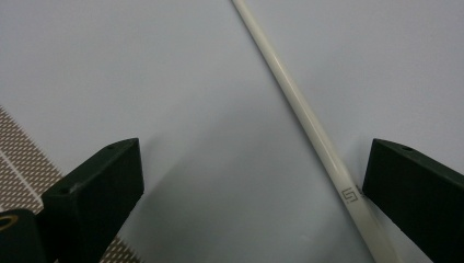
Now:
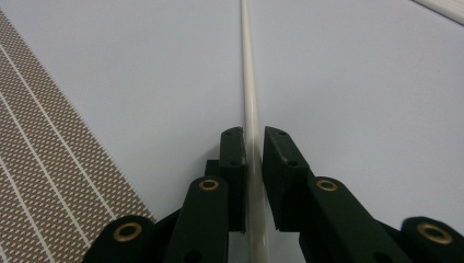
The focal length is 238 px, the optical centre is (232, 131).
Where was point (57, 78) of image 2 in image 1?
out of view
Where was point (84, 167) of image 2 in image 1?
out of view
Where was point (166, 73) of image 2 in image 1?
[67, 36]
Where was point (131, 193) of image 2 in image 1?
[28, 142]
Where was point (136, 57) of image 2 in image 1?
[38, 25]
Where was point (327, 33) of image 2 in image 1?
out of view
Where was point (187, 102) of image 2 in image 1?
[85, 58]
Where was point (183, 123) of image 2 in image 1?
[79, 77]
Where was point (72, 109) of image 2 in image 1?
out of view
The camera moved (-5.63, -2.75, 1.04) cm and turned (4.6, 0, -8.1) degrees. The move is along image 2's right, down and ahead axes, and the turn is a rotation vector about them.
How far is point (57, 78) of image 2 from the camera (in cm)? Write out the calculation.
In image 1: out of view, so can't triangulate
Depth: about 14.0 cm
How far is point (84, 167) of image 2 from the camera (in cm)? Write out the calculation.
In image 1: out of view, so can't triangulate
Depth: about 11.2 cm
